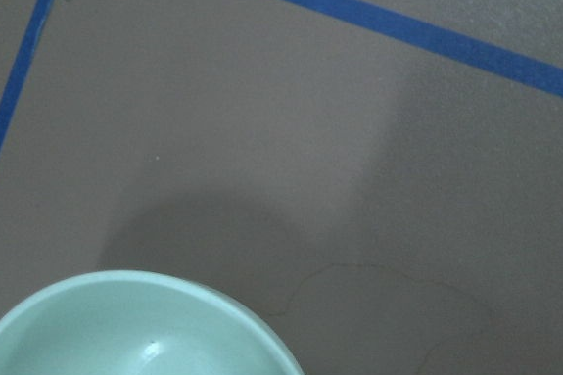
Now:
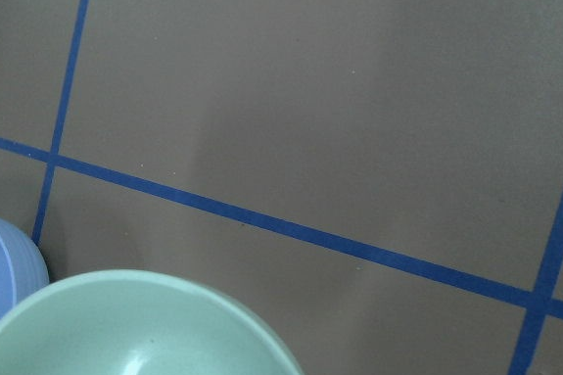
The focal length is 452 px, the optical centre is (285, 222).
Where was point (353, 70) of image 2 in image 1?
out of view
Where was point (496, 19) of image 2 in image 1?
out of view
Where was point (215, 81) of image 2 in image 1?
out of view
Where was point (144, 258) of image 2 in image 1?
out of view
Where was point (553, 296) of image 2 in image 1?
out of view
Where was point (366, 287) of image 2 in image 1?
out of view
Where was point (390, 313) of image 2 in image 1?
out of view
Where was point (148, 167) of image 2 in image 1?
out of view
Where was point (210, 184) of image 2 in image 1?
out of view
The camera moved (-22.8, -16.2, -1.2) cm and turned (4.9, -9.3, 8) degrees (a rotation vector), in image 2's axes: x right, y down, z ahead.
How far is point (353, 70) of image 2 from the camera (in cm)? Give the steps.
In image 1: out of view, so can't triangulate
Estimated depth: about 30.2 cm
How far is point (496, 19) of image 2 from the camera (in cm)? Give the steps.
In image 1: out of view, so can't triangulate
Estimated depth: about 27.0 cm
